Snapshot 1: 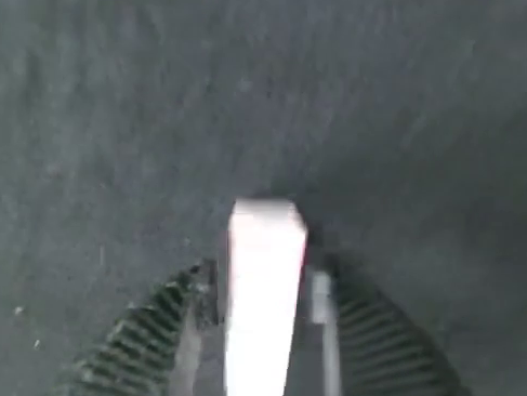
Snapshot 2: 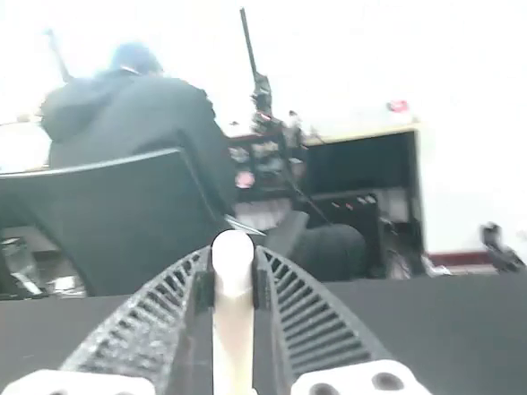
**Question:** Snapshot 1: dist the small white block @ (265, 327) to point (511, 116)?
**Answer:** 3.2 inches

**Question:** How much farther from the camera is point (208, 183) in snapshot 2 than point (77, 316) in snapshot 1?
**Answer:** 22.9 inches

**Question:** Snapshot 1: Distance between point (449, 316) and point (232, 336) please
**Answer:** 2.5 inches

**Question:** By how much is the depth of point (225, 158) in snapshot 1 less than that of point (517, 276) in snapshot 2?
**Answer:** 11.7 inches

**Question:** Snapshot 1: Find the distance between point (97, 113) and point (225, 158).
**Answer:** 1.3 inches

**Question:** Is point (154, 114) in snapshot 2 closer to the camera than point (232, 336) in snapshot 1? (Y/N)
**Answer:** N

